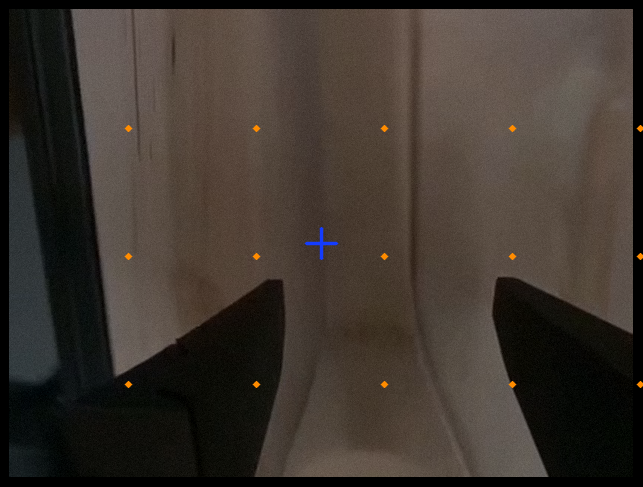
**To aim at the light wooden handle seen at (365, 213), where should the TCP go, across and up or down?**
Left by 0.8 centimeters / up by 1.3 centimeters

